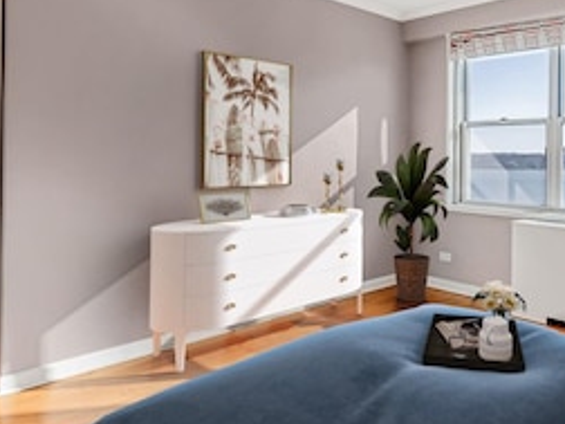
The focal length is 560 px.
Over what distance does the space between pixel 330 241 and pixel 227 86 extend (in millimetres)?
1269

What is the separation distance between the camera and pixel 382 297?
468 cm

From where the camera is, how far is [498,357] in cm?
170

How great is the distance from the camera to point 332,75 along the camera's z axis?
4.35m

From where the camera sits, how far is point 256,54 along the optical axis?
3874 mm

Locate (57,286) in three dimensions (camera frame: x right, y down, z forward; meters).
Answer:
(-1.16, 0.36, 3.20)

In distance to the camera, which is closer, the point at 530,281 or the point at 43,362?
the point at 43,362

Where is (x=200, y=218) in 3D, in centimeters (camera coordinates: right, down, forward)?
(-47, 1, 355)

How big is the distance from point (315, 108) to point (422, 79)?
123 centimetres

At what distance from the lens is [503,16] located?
4101 mm

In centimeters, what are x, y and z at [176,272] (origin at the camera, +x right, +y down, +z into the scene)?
(-56, 31, 327)

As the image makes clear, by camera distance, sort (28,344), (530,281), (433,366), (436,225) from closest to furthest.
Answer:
(433,366) < (28,344) < (530,281) < (436,225)

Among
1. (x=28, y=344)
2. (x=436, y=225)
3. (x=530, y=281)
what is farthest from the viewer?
(x=436, y=225)

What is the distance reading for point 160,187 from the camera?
352cm

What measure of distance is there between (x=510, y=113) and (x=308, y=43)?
1749mm

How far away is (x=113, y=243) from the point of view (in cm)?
337

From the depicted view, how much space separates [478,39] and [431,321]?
3076mm

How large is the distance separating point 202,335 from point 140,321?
1.48 feet

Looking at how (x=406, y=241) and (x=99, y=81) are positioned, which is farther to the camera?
(x=406, y=241)

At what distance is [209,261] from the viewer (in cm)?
332

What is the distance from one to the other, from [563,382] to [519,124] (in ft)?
10.8

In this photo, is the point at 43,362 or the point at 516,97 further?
the point at 516,97

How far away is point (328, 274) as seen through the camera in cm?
395
